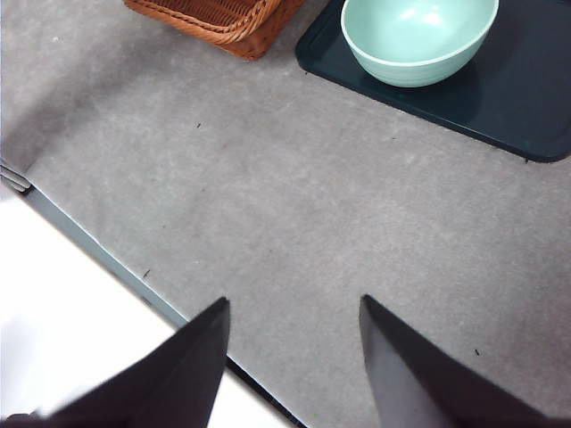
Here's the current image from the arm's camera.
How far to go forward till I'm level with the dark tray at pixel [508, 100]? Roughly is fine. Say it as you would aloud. nine inches
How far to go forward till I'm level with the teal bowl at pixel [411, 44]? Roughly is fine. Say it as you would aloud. twelve inches
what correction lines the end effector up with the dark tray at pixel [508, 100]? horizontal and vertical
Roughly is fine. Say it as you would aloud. right by seven inches; up by two inches
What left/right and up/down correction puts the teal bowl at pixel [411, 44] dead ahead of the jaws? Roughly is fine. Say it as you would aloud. right by four inches; up by three inches
